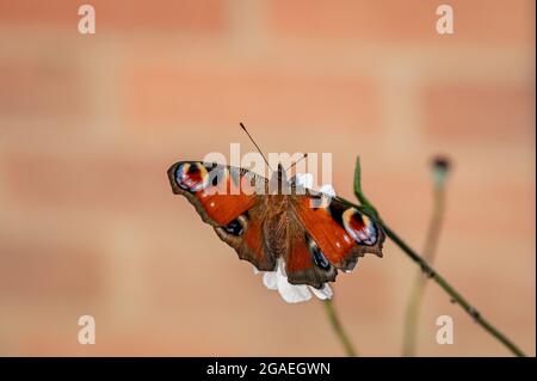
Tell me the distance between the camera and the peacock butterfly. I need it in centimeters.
35.8 cm
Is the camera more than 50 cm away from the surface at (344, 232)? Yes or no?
No
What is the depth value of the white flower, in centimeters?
37.0 cm
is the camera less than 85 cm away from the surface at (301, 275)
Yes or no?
Yes
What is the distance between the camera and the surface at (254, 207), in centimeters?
37.0 cm
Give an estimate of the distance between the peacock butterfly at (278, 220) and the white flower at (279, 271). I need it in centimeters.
1.8 cm
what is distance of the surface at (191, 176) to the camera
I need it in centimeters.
36.5 cm
